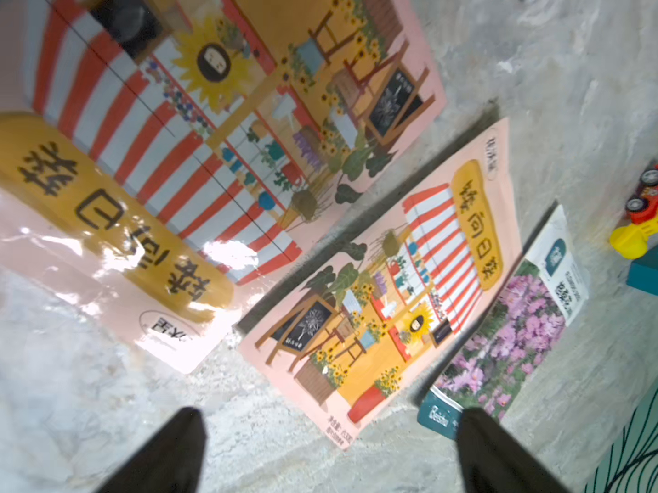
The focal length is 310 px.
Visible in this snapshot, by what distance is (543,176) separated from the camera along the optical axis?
0.681ft

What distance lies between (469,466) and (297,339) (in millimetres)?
94

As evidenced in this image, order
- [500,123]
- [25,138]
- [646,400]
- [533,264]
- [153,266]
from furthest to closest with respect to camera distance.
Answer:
[646,400], [533,264], [500,123], [153,266], [25,138]

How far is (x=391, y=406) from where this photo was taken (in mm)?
211

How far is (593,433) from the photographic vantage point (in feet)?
1.328

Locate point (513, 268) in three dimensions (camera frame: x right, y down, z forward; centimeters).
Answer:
(13.4, 1.5, 22.3)

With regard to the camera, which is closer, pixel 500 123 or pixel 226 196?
pixel 226 196

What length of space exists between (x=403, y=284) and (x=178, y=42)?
14.7cm

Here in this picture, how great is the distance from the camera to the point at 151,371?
0.135 metres

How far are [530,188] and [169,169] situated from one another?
0.214 metres

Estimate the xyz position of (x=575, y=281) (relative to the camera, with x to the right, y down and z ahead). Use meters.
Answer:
(0.215, 0.029, 0.267)

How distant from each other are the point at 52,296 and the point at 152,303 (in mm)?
31

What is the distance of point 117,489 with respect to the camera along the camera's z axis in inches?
2.63

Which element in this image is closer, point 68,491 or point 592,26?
point 68,491

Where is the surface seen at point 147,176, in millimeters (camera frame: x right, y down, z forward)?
(-65, -23, 111)

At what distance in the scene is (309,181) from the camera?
0.446 feet

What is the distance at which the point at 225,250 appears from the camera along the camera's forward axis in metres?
0.131

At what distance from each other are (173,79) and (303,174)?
56 millimetres

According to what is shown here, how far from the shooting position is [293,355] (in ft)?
0.529

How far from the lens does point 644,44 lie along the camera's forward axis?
0.210 metres

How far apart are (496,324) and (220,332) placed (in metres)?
0.192

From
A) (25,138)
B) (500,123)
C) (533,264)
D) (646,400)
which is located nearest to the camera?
(25,138)
